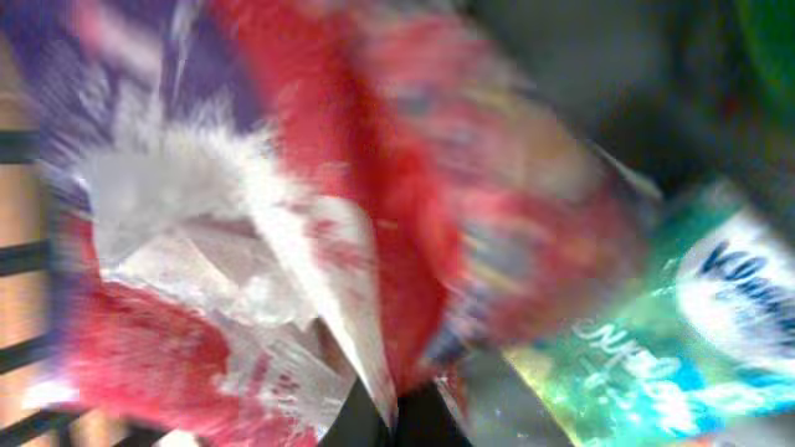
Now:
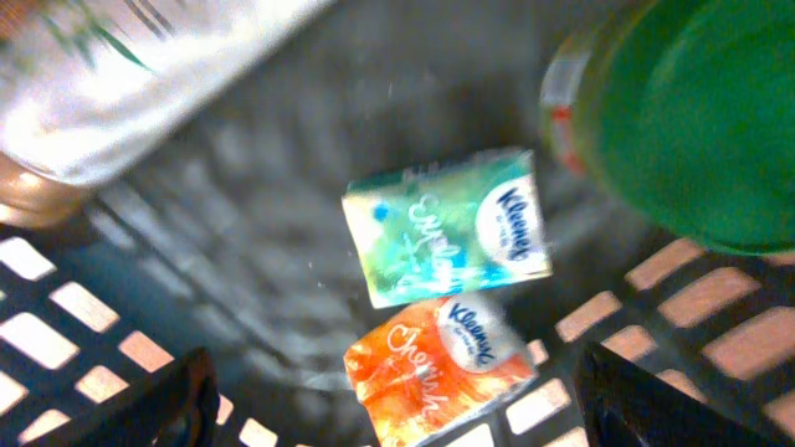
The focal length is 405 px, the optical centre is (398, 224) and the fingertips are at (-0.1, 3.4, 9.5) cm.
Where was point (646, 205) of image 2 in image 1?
out of view
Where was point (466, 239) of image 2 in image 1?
[678, 343]
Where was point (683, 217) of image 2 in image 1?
out of view
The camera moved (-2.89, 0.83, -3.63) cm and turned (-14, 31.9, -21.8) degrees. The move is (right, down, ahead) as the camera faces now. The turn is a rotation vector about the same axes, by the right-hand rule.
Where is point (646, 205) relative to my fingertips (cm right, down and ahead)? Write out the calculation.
Same point in image 1: out of view, so can't triangulate
Depth by eye: about 10.0 cm
Right of the camera = (x - centre x) * depth / focal length = (646 - 398) * 10.0 / 405 = 6.1 cm
Down from the camera = (y - centre y) * depth / focal length = (205 - 224) * 10.0 / 405 = -0.5 cm
Offset = (right, down, depth) - fingertips = (6.1, -0.5, 10.0) - (-0.1, 3.4, 9.5) = (6.2, -3.9, 0.5) cm
Would the fingertips close on that exact spot? no
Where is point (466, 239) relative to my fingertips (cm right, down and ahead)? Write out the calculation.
Same point in image 1: (678, 343)
Lens distortion: small
Corrected for the turn = (678, 343) rotated by (14, -31.9, 21.8) degrees = (383, 268)
Shift in x = 383 - 466 = -83 px
Pixels from centre = 383 - 398 = -15 px
Depth = (focal length * move right - pixels from centre * move ahead) / shift = (405 * (-2.89) - (-15) * (-3.63)) / (-83) = (-1170.45 - 54.45) / (-83) = -1224.9 / (-83) = 14.8 cm
Right of the camera = (x - centre x) * depth / focal length = (466 - 398) * 14.8 / 405 = 2.5 cm
Down from the camera = (y - centre y) * depth / focal length = (239 - 224) * 14.8 / 405 = 0.5 cm
Offset = (right, down, depth) - fingertips = (2.5, 0.5, 14.8) - (-0.1, 3.4, 9.5) = (2.6, -2.9, 5.3) cm
Would the fingertips close on that exact spot? no
